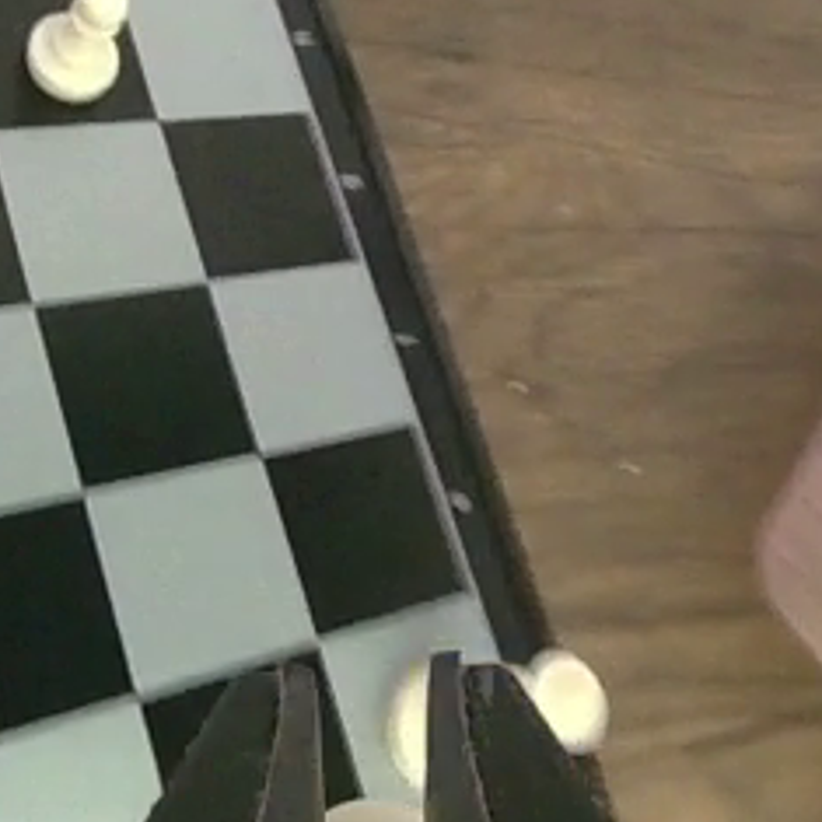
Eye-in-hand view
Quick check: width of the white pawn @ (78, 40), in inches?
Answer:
about 0.6 in
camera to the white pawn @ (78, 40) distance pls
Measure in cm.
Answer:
about 23.3 cm
